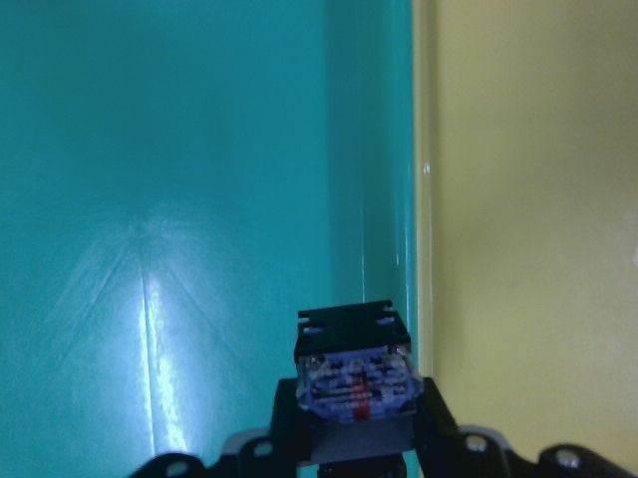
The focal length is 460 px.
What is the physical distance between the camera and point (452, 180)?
0.219 m

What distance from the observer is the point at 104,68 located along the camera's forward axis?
211mm

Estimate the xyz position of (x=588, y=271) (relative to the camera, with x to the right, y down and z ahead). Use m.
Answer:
(0.130, 0.016, 0.225)

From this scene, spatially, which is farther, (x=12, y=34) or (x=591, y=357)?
(x=591, y=357)

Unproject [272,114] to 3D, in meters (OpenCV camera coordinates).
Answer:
(-0.022, -0.057, 0.213)

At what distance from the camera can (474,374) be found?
0.755 ft

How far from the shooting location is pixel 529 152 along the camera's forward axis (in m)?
0.218

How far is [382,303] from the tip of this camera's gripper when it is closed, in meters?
0.037

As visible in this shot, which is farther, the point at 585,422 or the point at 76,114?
the point at 585,422

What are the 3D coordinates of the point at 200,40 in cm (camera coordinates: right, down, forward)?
(-5.4, -9.0, 20.9)

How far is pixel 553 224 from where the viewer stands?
0.728 ft

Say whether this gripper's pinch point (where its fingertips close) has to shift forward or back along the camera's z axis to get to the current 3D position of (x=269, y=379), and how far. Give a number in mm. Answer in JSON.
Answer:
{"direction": "forward", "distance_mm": 67}

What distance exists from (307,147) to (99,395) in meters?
0.159

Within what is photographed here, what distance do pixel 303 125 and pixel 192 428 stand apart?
15.8 centimetres

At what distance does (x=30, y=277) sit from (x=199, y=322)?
84 mm

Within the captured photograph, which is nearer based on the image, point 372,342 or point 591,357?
point 372,342

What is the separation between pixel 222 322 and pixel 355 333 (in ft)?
0.330

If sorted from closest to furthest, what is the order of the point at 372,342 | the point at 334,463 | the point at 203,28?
the point at 334,463, the point at 372,342, the point at 203,28

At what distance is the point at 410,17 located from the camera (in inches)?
7.22

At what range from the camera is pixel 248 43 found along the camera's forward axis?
20.9 cm

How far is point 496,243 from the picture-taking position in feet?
0.730

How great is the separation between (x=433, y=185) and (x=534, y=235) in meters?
0.055

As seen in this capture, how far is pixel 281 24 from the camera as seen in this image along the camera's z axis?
208mm

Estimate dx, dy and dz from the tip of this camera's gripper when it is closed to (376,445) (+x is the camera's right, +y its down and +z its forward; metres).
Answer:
(0.003, -0.003, -0.038)

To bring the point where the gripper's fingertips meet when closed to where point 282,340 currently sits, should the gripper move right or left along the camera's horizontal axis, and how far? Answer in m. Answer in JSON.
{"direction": "left", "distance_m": 0.030}

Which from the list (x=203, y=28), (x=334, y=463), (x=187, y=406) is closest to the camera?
(x=334, y=463)

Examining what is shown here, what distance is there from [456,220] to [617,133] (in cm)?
8.6
